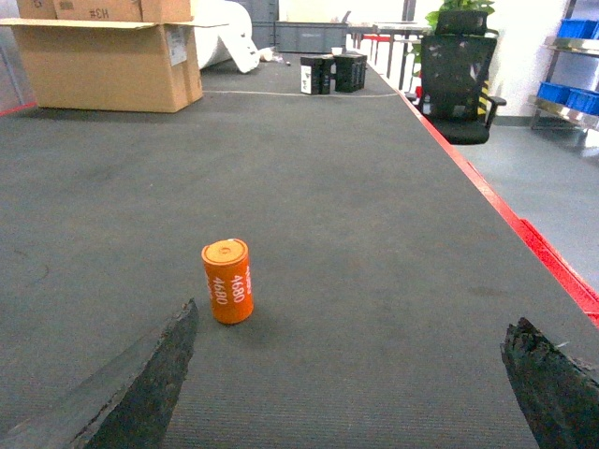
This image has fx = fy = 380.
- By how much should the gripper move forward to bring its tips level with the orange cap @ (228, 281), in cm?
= 21
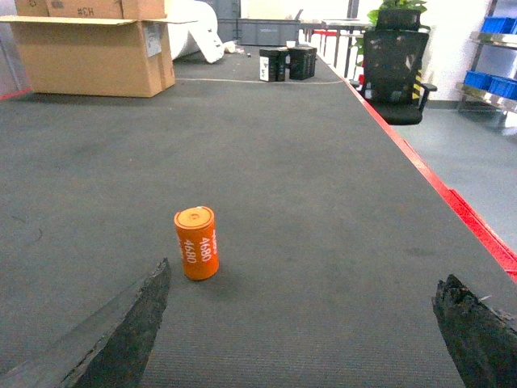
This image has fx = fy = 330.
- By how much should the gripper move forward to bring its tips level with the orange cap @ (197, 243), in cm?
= 22
